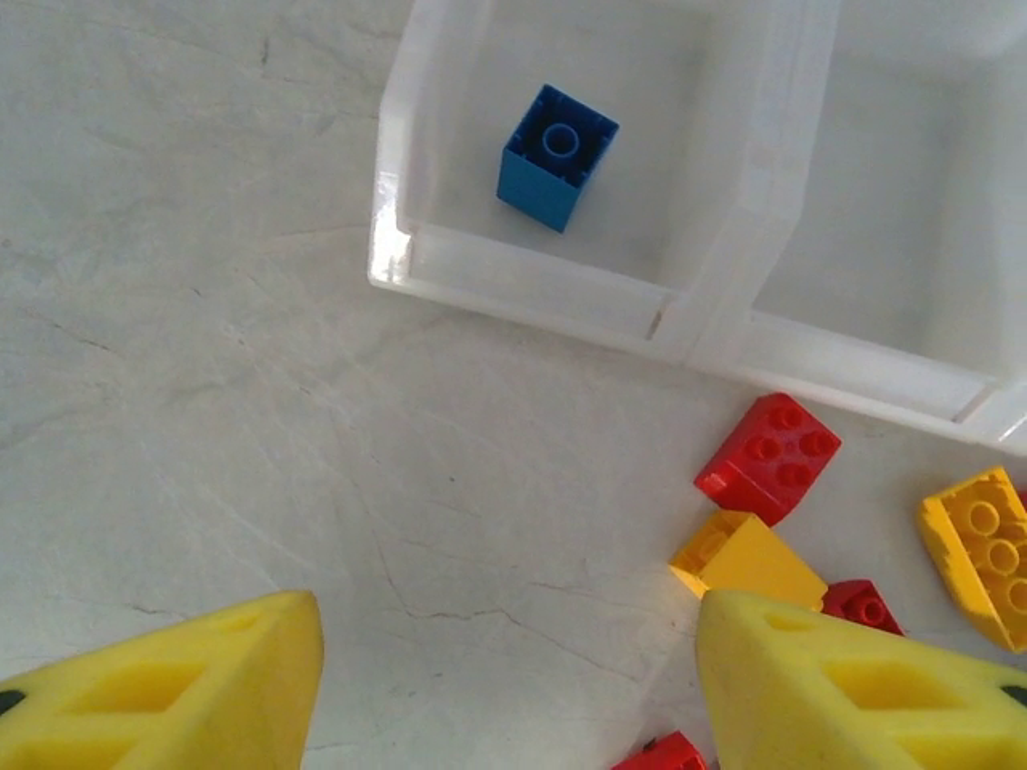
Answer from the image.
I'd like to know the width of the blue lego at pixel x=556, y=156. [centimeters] about 3 centimeters
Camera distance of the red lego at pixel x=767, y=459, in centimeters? about 24 centimeters
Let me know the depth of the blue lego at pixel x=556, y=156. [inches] about 9 inches
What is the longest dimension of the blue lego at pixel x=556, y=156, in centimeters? about 5 centimeters
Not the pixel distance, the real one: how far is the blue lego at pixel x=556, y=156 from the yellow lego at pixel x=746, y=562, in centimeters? about 16 centimeters
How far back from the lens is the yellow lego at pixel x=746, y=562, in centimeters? about 22 centimeters
